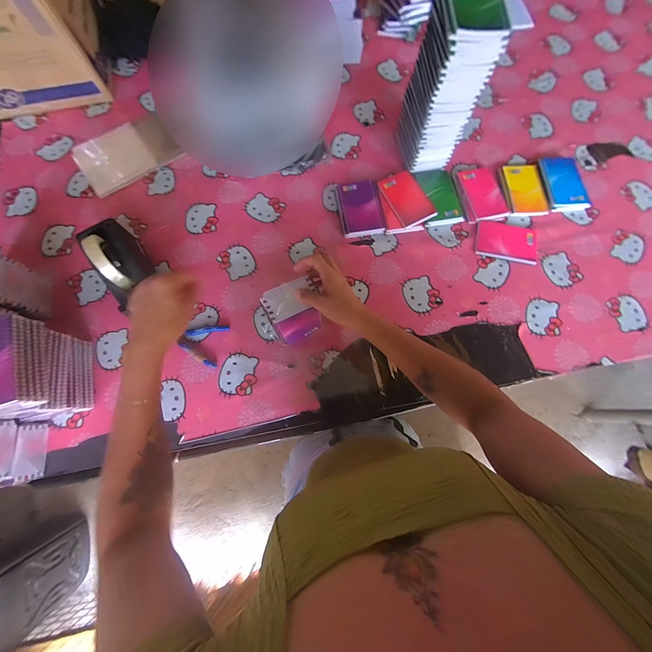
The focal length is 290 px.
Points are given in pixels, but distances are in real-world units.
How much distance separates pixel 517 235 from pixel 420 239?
0.719ft

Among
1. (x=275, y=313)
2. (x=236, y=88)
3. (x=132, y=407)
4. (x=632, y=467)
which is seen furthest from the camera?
(x=632, y=467)

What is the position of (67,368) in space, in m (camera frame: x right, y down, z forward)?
(-0.459, 0.076, 0.509)

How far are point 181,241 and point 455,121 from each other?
24.88 inches

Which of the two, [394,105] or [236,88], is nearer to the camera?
[236,88]

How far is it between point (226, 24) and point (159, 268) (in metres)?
0.45

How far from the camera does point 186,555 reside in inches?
48.41

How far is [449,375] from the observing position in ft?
1.32

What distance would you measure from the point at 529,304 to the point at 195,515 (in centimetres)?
151.7

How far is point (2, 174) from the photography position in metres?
0.70

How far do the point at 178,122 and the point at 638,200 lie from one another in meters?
1.08

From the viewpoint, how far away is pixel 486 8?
442mm

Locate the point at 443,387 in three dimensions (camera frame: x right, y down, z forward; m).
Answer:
(0.165, 0.087, 0.401)

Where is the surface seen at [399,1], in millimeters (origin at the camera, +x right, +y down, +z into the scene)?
(201, -888, 784)

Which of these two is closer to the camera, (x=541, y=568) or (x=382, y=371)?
(x=541, y=568)

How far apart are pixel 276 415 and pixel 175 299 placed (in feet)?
0.94

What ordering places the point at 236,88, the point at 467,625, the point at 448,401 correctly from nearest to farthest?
the point at 467,625 < the point at 448,401 < the point at 236,88

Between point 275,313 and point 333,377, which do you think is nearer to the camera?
point 275,313

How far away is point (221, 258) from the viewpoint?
2.086 ft

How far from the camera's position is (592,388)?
58.46 inches

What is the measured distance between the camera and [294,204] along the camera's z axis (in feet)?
2.21

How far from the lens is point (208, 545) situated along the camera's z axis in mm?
1279

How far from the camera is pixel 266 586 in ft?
0.69
